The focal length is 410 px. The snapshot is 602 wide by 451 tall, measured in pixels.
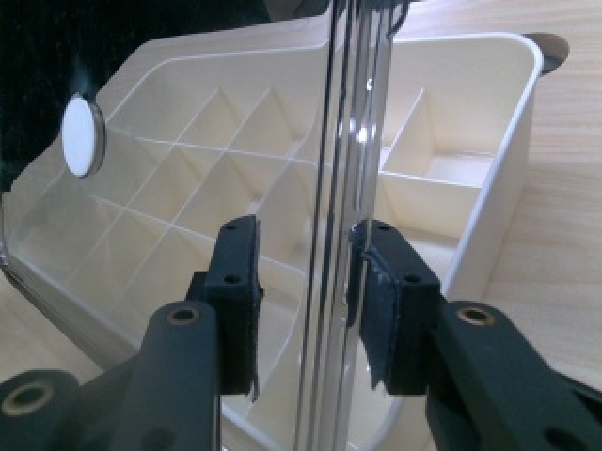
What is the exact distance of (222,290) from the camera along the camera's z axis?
0.240ft

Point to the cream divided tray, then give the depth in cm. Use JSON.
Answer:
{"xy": [475, 141], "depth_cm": 24.5}

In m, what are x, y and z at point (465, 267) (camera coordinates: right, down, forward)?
(0.058, 0.015, 0.151)

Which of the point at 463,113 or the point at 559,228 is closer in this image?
the point at 559,228

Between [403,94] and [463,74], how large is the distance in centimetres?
3.7

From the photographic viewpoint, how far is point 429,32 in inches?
13.24

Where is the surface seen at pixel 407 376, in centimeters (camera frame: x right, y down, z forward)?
(2.0, 2.9, 7.9)

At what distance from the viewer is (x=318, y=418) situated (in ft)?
0.31

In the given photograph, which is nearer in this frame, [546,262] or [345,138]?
[345,138]

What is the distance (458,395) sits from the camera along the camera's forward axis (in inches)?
2.62

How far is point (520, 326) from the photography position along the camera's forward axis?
0.19 m

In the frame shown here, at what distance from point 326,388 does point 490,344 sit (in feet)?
0.14

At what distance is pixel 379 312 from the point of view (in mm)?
82

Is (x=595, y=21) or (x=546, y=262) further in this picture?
(x=595, y=21)

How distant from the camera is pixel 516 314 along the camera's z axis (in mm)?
195

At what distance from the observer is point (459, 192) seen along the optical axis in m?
0.19

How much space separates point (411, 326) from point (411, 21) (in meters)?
0.34

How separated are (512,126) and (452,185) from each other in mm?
34
